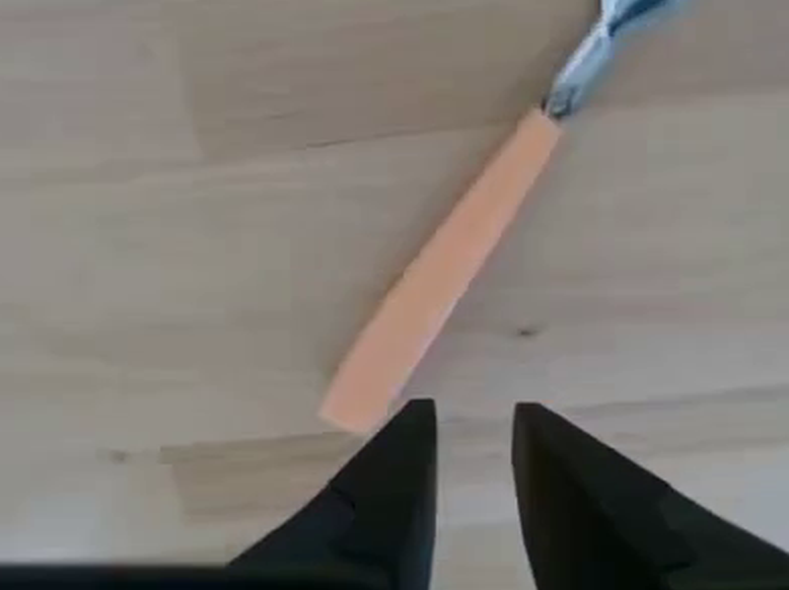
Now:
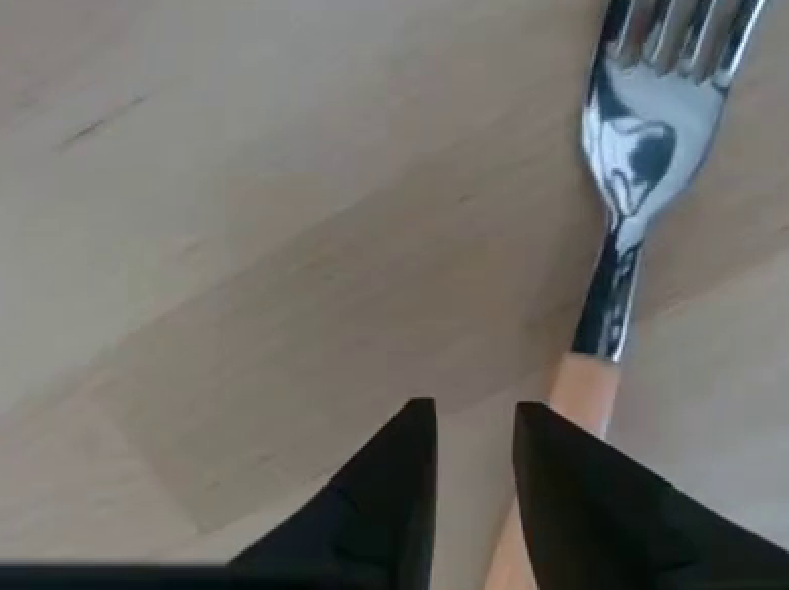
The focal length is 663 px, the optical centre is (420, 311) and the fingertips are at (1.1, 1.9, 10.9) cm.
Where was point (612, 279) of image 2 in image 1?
[584, 66]
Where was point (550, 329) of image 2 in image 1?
[528, 90]
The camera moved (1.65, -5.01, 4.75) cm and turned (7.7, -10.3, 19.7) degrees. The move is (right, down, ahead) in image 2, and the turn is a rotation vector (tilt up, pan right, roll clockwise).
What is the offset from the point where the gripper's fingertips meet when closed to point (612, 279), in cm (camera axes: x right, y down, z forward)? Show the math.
In image 1: (584, 66)
Lens distortion: small
Without the rotation = (584, 66) rotated by (-7.7, 10.3, -19.7) degrees = (624, 91)
Shift in y = 91 - 279 = -188 px
Pixels from centre = 91 - 311 = -220 px
Depth = (focal length * move down - pixels from centre * move ahead) / shift = (663 * (-5.01) - (-220) * 4.75) / (-188) = (-3321.63 - (-1045)) / (-188) = -2276.63 / (-188) = 12.1 cm
Right of the camera = (x - centre x) * depth / focal length = (612 - 420) * 12.1 / 663 = 3.5 cm
Down from the camera = (y - centre y) * depth / focal length = (279 - 311) * 12.1 / 663 = -0.6 cm
From the fingertips = (right, down, depth) - fingertips = (3.5, -0.6, 12.1) - (1.1, 1.9, 10.9) = (2.4, -2.5, 1.2) cm
Would closing now pinch that exact spot? no
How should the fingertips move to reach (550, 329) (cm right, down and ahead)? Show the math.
In image 1: (528, 90)
Lens distortion: small
Without the rotation = (528, 90) rotated by (-7.7, 10.3, -19.7) degrees = (579, 135)
Shift in y = 135 - 329 = -194 px
Pixels from centre = 135 - 311 = -176 px
Depth = (focal length * move down - pixels from centre * move ahead) / shift = (663 * (-5.01) - (-176) * 4.75) / (-194) = (-3321.63 - (-836)) / (-194) = -2485.63 / (-194) = 12.8 cm
Right of the camera = (x - centre x) * depth / focal length = (550 - 420) * 12.8 / 663 = 2.5 cm
Down from the camera = (y - centre y) * depth / focal length = (329 - 311) * 12.8 / 663 = 0.3 cm
From the fingertips = (right, down, depth) - fingertips = (2.5, 0.3, 12.8) - (1.1, 1.9, 10.9) = (1.4, -1.6, 1.9) cm
Would closing now pinch that exact spot? no
